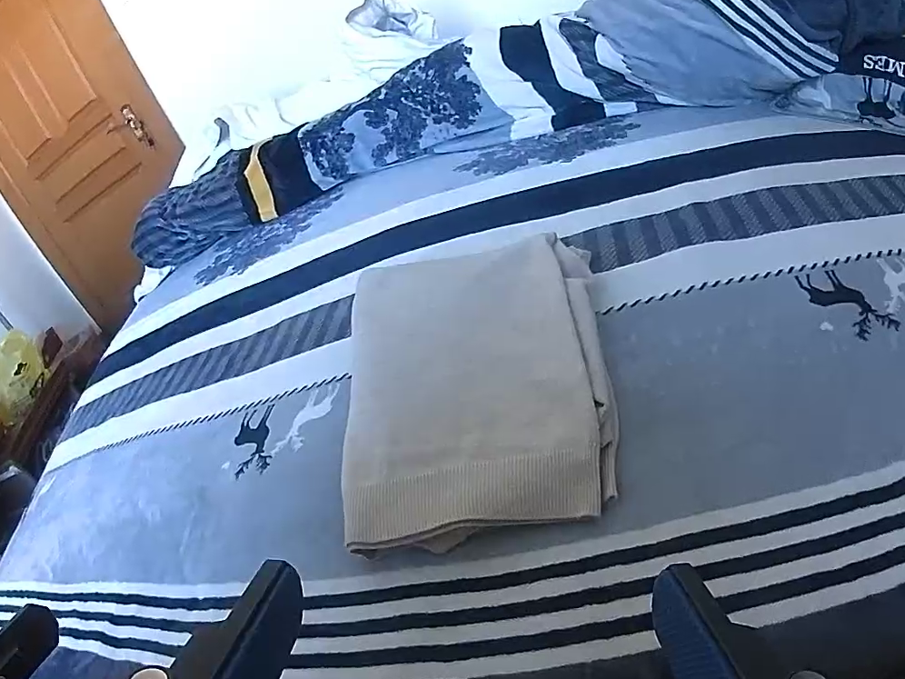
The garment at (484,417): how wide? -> 0.221 meters
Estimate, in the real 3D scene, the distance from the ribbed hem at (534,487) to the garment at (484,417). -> 0.077 meters
